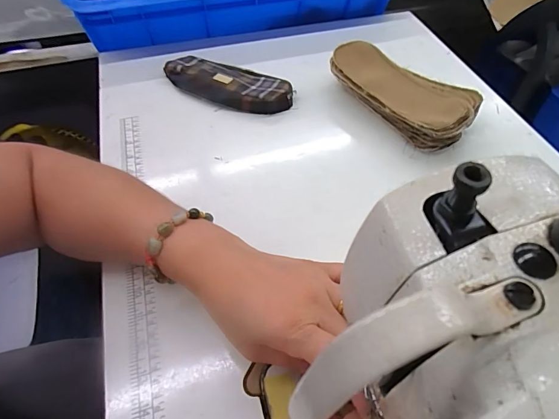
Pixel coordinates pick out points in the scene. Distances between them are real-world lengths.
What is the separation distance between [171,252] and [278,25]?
49.5 centimetres

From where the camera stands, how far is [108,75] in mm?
542

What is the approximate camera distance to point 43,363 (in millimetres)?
415

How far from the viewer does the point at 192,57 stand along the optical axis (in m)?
0.556

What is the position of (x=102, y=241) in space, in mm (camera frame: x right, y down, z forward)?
(-145, 27, 321)

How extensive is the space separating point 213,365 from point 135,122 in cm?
33.3

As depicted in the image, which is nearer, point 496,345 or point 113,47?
point 496,345

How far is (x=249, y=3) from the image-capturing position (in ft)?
1.911

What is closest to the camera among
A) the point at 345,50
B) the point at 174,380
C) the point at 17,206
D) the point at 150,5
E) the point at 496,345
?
the point at 496,345

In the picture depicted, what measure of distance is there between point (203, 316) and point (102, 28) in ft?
1.502

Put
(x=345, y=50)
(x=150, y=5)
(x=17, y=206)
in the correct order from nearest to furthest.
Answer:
(x=17, y=206), (x=345, y=50), (x=150, y=5)

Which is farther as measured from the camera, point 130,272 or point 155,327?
point 130,272

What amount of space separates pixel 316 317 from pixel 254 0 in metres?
0.524

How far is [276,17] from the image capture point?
2.028ft

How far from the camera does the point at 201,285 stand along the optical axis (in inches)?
10.62

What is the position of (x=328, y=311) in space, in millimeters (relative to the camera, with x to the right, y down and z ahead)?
(35, 70, 244)

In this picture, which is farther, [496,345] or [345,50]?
[345,50]

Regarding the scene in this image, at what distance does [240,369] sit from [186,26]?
0.519m

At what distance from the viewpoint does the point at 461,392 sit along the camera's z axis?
0.086 meters

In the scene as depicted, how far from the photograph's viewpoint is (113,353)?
1.015ft

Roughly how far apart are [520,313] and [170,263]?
24.8cm

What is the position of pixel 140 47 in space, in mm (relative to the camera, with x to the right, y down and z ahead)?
(-209, -247, 592)

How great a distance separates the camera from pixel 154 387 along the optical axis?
0.290m
